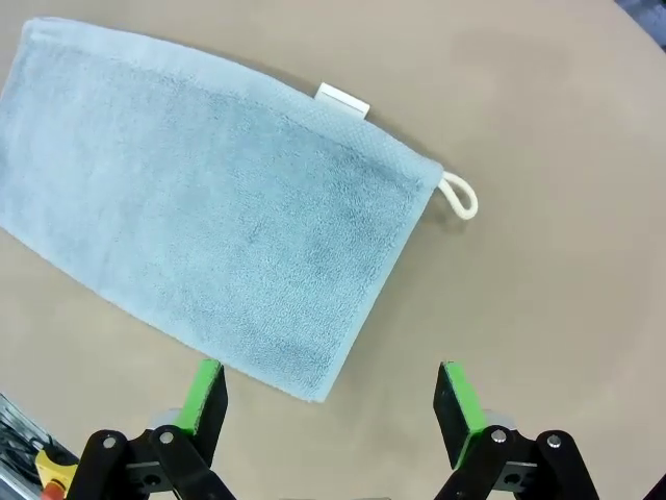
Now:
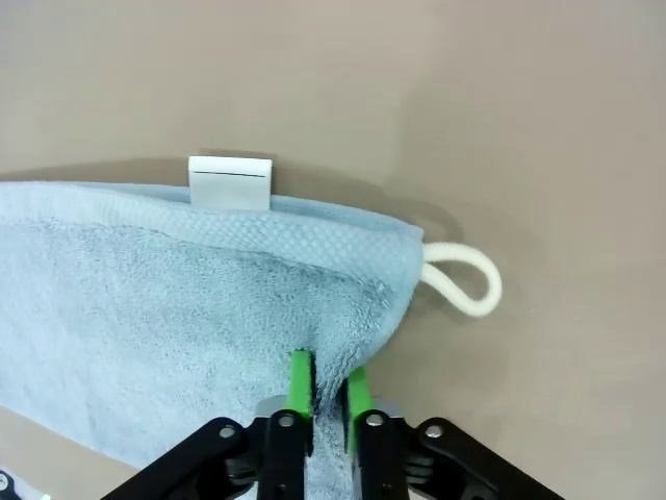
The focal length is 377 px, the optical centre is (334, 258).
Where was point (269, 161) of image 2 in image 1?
[368, 106]
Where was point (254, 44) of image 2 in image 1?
[386, 42]
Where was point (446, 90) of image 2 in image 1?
[475, 108]
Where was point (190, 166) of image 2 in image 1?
[320, 88]
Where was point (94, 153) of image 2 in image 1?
[248, 52]
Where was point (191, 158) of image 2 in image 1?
[322, 84]
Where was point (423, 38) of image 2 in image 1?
[473, 78]
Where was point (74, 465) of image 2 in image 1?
[31, 321]
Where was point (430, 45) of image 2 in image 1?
[475, 83]
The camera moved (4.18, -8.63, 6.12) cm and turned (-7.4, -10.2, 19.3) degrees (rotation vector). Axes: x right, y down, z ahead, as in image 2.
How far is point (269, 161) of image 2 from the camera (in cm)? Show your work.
Same point in image 1: (368, 106)
Lens distortion: too large to triangulate
Estimated depth ≈ 12.5 cm
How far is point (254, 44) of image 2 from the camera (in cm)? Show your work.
Same point in image 1: (386, 42)
Lens distortion: too large to triangulate
Estimated depth ≈ 11.1 cm
